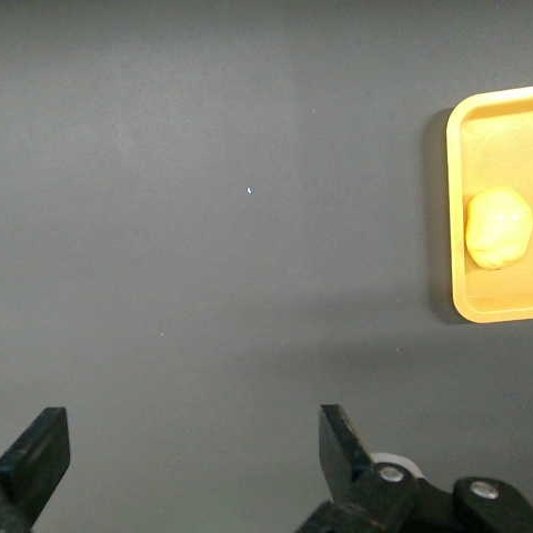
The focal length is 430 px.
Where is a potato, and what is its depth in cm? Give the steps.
Location: (498, 229)
Endpoints: (499, 187), (499, 268)
Apparent size = 268 − 187 = 81 px
True size ≈ 9.0 cm
Depth = focal length × true size / apparent size = 430 × 9.0 / 81 = 47.8 cm
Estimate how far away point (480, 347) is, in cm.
54.2
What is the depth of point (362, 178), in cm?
52.0
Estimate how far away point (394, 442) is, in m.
0.571
